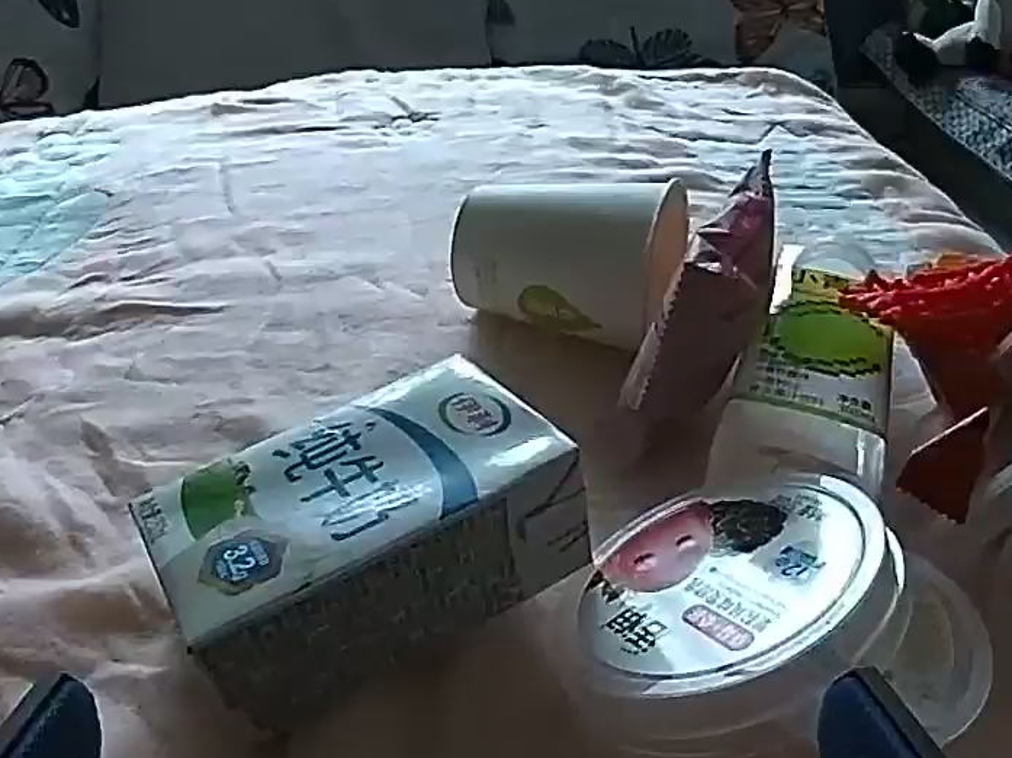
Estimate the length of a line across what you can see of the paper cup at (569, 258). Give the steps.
Actual size ≈ 5.9 cm
Endpoints: (569, 183), (569, 334)
Size in pixels = 334 - 183 = 151 px
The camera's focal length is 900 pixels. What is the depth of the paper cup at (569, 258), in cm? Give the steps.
Distance = focal length × actual size / size in pixels = 900 × 5.9 / 151 = 35.2 cm
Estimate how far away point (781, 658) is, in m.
0.175
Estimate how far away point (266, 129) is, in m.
0.589
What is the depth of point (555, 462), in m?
0.221
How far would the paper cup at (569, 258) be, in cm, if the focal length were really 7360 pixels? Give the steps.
Distance = focal length × actual size / size in pixels = 7360 × 5.9 / 151 = 287.6 cm
